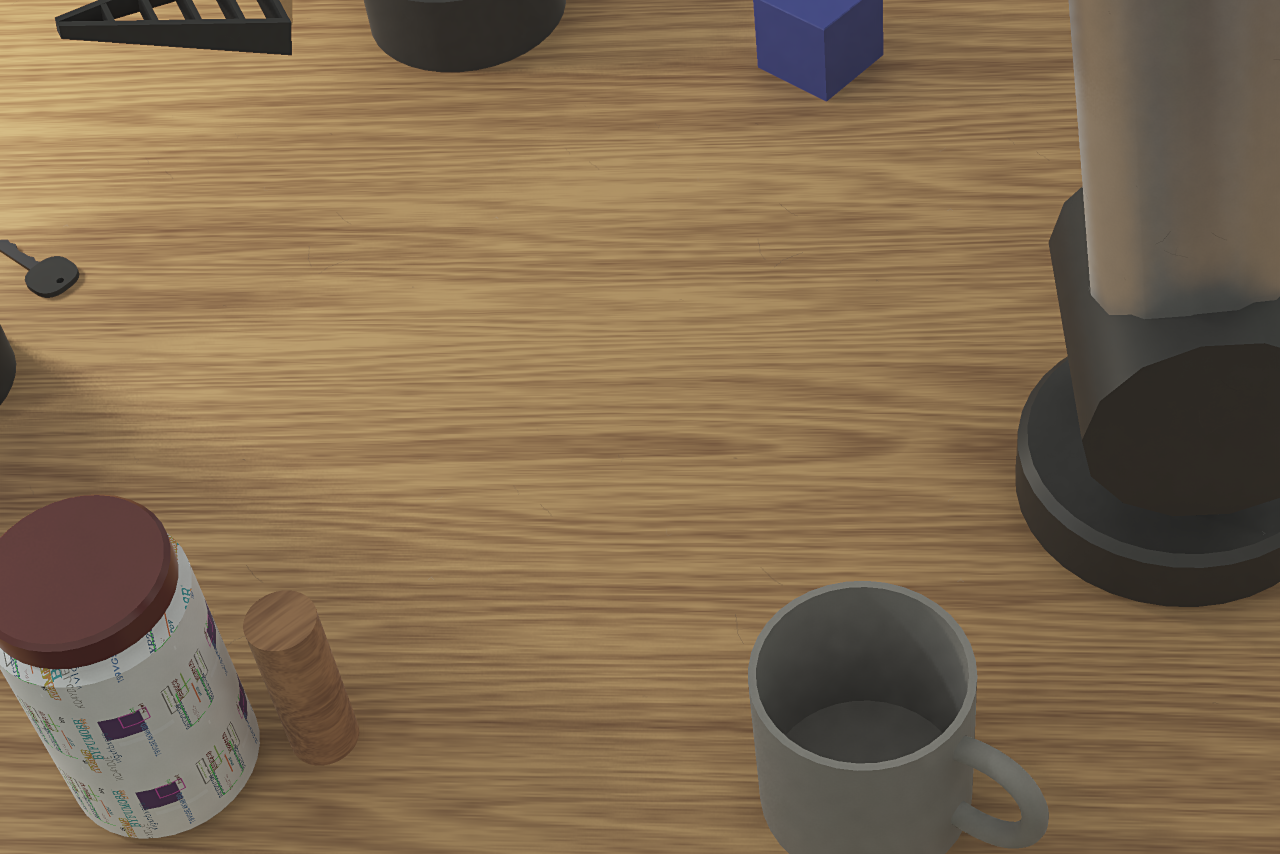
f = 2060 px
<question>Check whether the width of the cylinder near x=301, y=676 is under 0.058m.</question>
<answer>yes</answer>
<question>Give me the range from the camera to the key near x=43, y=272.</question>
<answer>1.07m</answer>
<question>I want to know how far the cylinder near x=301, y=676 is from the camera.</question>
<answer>0.81m</answer>
